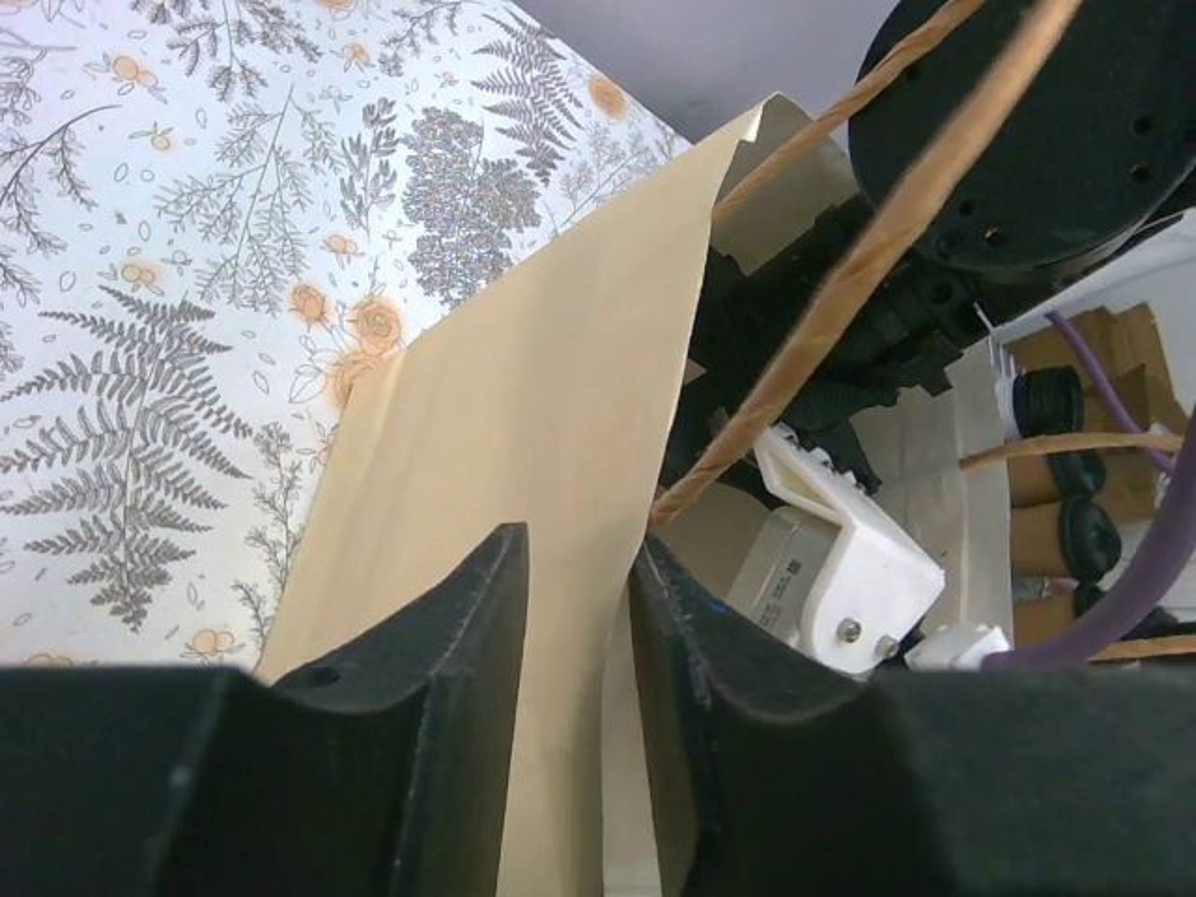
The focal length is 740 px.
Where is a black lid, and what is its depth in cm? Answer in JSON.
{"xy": [1090, 541], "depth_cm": 72.7}
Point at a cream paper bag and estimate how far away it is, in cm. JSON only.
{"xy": [529, 406], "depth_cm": 21.0}
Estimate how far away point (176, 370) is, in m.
0.346
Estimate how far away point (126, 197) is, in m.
0.355
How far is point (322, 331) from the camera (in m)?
0.397
